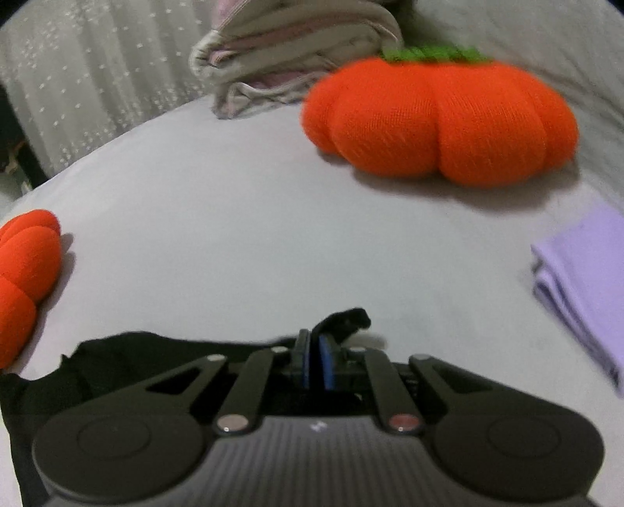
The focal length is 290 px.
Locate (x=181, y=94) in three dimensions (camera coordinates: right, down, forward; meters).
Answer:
(-0.976, -1.250, 1.642)

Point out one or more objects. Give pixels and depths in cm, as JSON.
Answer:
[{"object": "large pumpkin cushion", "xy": [441, 117], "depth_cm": 23.0}]

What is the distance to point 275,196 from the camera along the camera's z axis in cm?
34.1

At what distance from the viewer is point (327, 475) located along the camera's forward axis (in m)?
0.042

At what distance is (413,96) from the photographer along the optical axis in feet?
0.782

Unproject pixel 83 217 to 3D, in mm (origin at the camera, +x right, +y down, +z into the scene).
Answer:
(-484, -107, 449)

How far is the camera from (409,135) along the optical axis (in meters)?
0.249

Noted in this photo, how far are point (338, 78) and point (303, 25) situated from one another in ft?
1.278

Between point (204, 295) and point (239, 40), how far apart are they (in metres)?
0.610

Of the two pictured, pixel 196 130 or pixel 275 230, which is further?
pixel 196 130

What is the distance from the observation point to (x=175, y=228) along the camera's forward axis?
0.337 m

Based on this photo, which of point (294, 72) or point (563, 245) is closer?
point (563, 245)

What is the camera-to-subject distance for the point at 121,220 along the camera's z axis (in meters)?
0.391

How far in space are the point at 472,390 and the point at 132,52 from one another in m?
2.340

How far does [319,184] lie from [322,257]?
0.123m

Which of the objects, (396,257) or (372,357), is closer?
(372,357)

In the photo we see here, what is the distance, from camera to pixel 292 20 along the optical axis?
48.7 centimetres

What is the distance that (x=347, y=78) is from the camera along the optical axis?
0.969 feet
